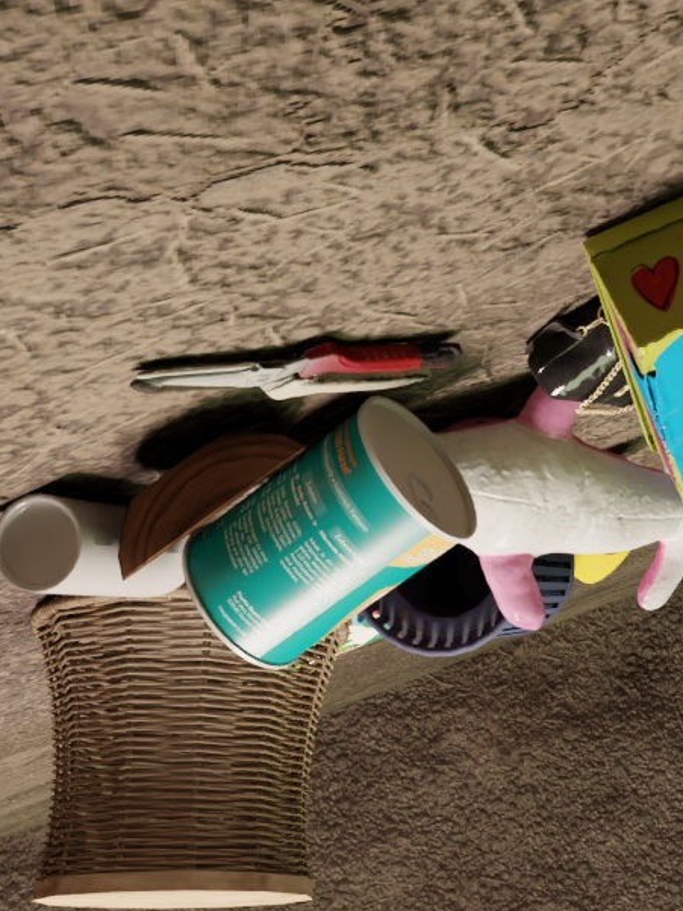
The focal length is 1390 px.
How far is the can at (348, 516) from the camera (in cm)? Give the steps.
Edges: (205, 620), (445, 451)
Physical size ≈ 17.3 cm
Size in pixels = sqrt((445 - 205)^2 + (620 - 451)^2) = 294 px
Depth = focal length * physical size / size in pixels = 1390 * 17.3 / 294 = 81.8 cm
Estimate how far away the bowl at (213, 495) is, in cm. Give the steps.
Edges: (119, 569), (304, 445)
Physical size ≈ 11.9 cm
Size in pixels = sqrt((304 - 119)^2 + (569 - 445)^2) = 223 px
Depth = focal length * physical size / size in pixels = 1390 * 11.9 / 223 = 74.2 cm
